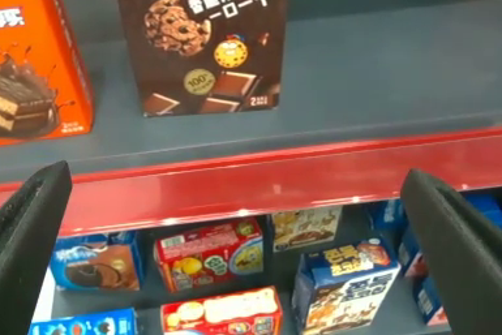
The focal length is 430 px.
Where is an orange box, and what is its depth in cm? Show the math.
Pixel: (218, 323)
Endpoints: (164, 332), (280, 313)
Span in pixels = √((280 − 164)² + (332 − 313)²) = 118 px
Real span ≈ 13.4 cm
Distance from the camera = focal length × real span ÷ span in pixels = 430 × 13.4 ÷ 118 = 48.8 cm
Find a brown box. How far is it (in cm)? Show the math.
Pixel: (204, 11)
Endpoints: (128, 40), (283, 40)
Span in pixels = 283 − 128 = 155 px
Real span ≈ 7.9 cm
Distance from the camera = focal length × real span ÷ span in pixels = 430 × 7.9 ÷ 155 = 21.9 cm
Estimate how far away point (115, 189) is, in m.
0.244
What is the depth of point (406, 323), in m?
0.541
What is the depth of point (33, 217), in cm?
10.1
